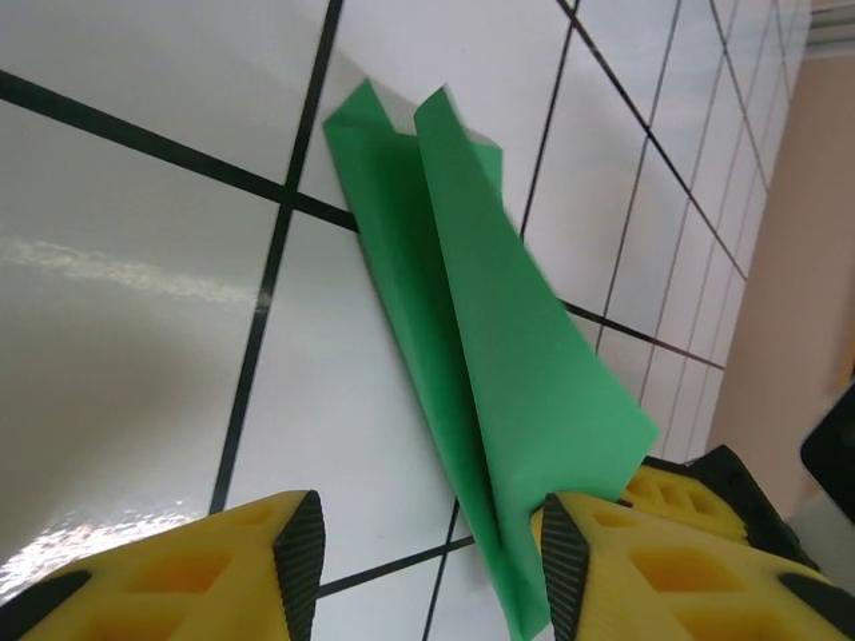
(1) Need the left-right offset of the green paper @ (529, 419) wrt the fingertips. Use inches.
Solution: Best guess: 0.9 inches to the right.
(2) How far is the green paper @ (529, 419) in front of your fingers, counting only the gripper's forward direction? Use inches.
Solution: Roughly 1.3 inches.
